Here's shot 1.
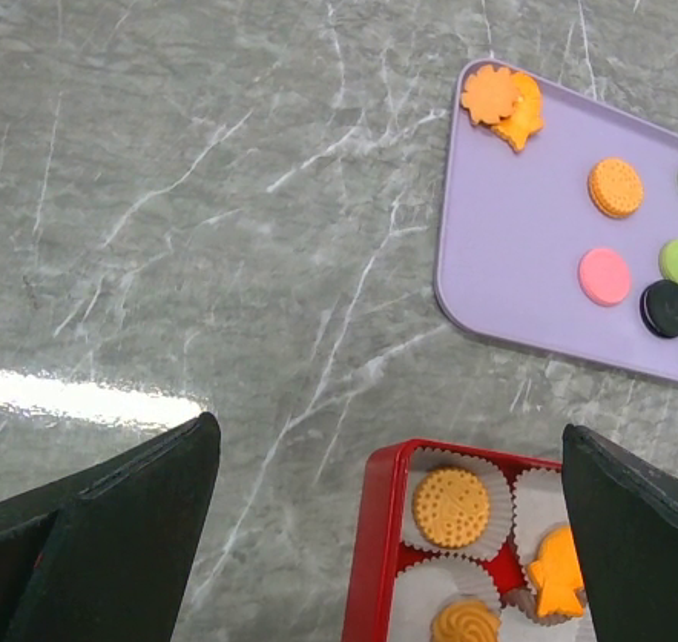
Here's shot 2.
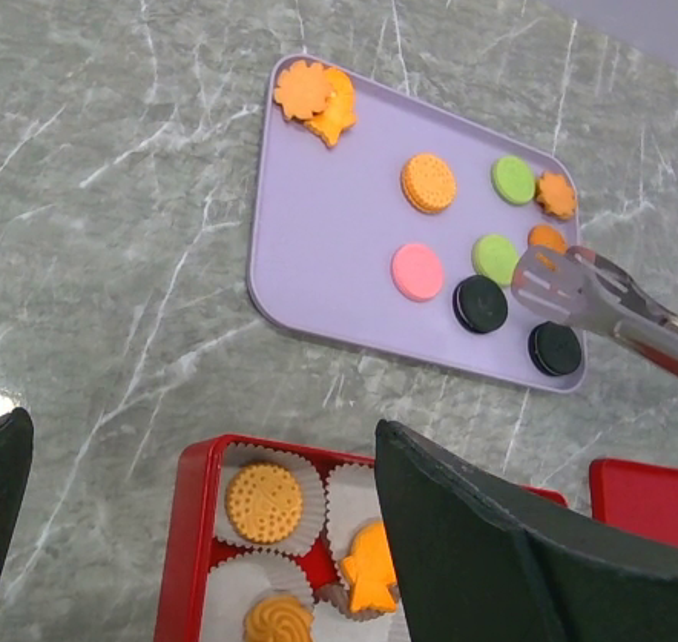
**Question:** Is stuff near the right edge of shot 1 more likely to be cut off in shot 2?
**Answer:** No.

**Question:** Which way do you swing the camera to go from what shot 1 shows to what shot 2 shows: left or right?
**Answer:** Right.

